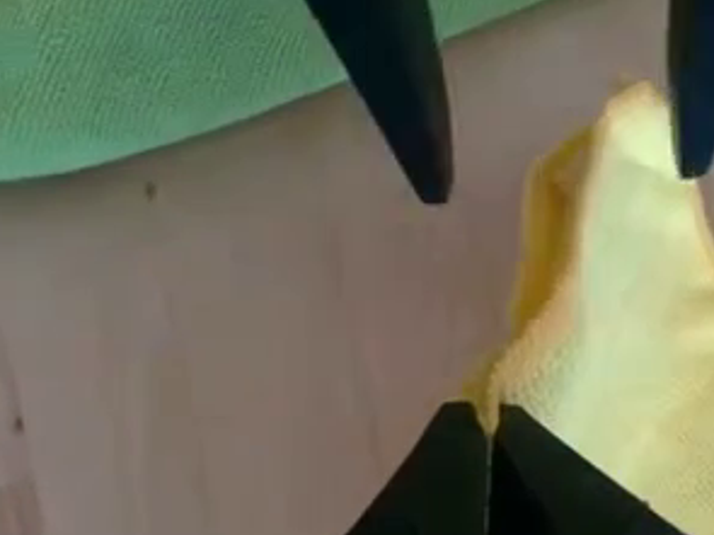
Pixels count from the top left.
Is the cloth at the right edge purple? No, the cloth at the right is yellow.
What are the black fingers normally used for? They are used for gripping and picking up objects.
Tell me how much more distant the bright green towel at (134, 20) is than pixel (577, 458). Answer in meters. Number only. 0.138
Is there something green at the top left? Yes, a piece of green fabric is at the top left.
